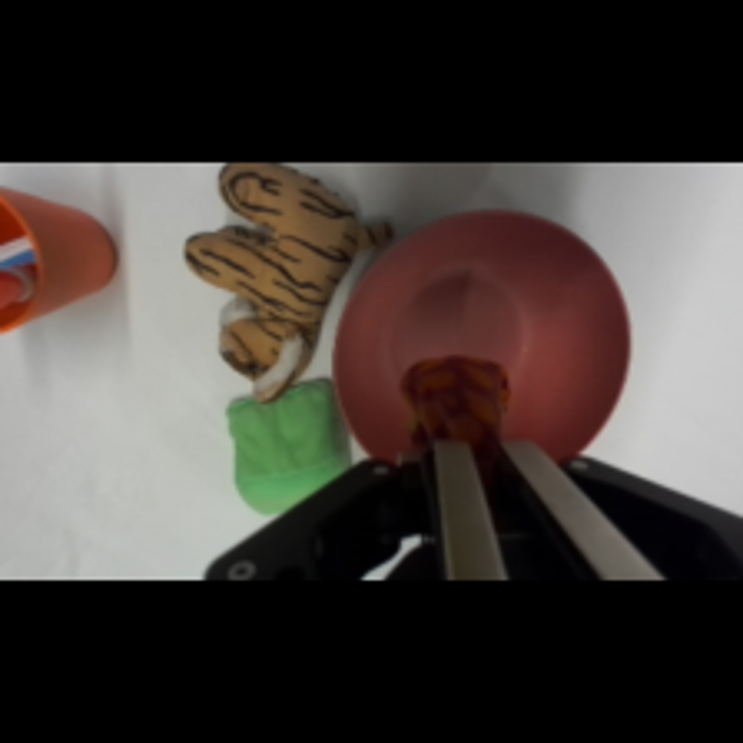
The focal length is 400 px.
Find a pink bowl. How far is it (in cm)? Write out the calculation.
Position in the image: (548, 283)
Edges: (336, 336), (628, 336)
Apparent size = 628 − 336 = 292 px
True size ≈ 17.1 cm
Distance = focal length × true size / apparent size = 400 × 17.1 / 292 = 23.4 cm
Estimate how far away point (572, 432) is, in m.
0.265
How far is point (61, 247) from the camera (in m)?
0.216
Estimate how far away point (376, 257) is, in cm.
26.8
